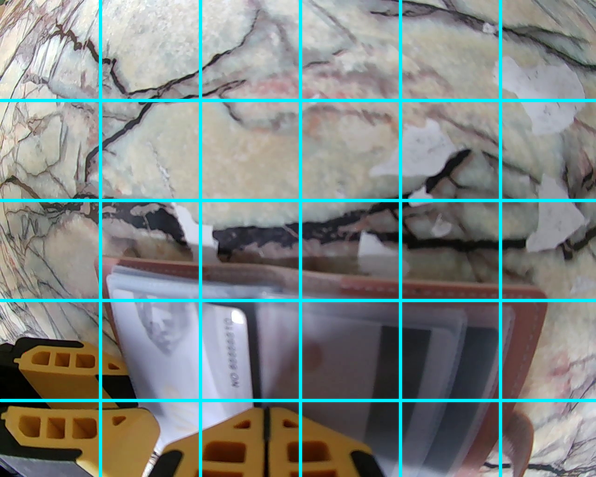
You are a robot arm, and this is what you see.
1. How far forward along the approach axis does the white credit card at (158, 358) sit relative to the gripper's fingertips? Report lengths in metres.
0.018
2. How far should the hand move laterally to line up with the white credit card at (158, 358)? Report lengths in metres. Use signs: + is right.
-0.045
